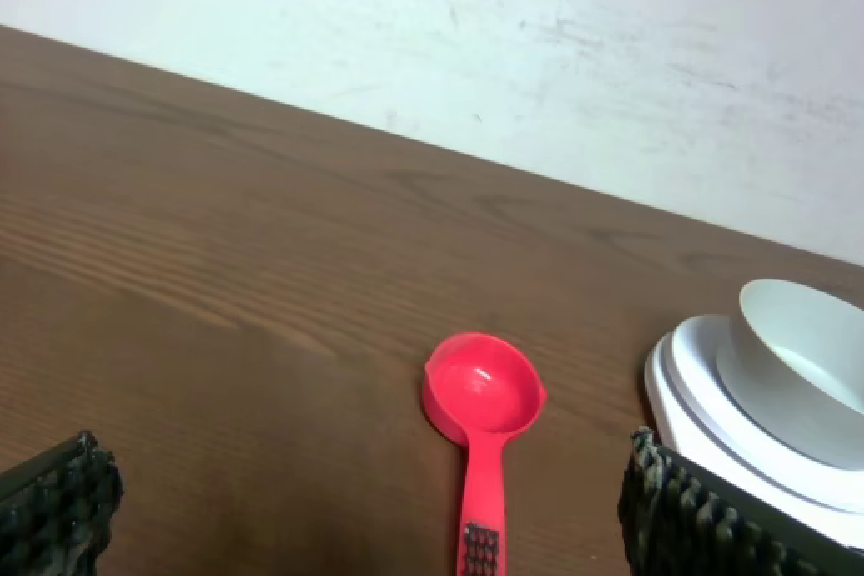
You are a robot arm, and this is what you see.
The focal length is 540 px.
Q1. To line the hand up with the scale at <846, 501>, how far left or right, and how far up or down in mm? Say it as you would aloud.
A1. Right by two hundred fifty millimetres and down by one hundred fifty-six millimetres.

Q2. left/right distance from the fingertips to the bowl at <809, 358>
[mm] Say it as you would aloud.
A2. Right by two hundred eighty-three millimetres.

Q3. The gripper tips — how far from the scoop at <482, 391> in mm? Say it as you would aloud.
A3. Two hundred twenty-four millimetres.

